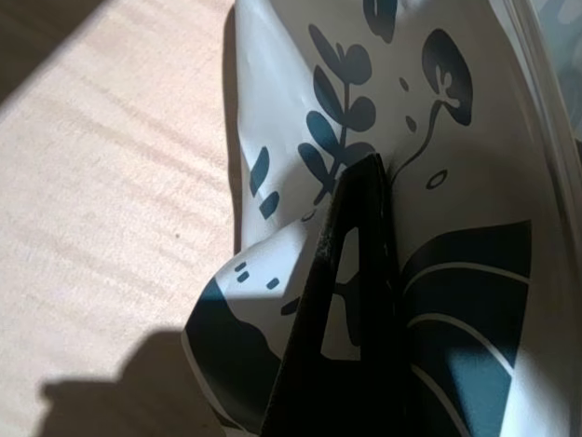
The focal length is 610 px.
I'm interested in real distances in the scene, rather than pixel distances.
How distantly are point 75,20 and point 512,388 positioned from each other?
0.190 metres

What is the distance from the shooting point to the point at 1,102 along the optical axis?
200mm

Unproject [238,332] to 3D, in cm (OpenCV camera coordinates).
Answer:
(-1.1, 2.6, 14.0)

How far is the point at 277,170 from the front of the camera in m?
0.189

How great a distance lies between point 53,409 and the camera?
17.7cm

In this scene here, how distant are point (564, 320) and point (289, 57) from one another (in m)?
0.117

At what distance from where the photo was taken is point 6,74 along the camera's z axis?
0.203 metres

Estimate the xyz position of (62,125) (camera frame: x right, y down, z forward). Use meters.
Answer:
(-0.074, -0.030, 0.201)

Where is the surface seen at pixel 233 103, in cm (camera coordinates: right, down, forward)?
(-2.0, -4.0, 21.4)

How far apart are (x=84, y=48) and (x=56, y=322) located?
0.092 meters

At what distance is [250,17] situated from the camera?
184 millimetres

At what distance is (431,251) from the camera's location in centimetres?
10.3

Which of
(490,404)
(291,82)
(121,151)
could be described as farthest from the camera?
(121,151)

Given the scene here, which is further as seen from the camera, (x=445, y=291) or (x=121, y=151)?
(x=121, y=151)

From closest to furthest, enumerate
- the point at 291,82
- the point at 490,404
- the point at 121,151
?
the point at 490,404
the point at 291,82
the point at 121,151

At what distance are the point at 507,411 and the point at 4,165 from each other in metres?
0.169

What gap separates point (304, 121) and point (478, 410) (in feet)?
0.360

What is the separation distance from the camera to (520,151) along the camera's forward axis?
0.096 metres

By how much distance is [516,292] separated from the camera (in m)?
0.088

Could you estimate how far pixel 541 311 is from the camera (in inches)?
3.40

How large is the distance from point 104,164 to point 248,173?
46 mm

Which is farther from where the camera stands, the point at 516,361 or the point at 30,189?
the point at 30,189
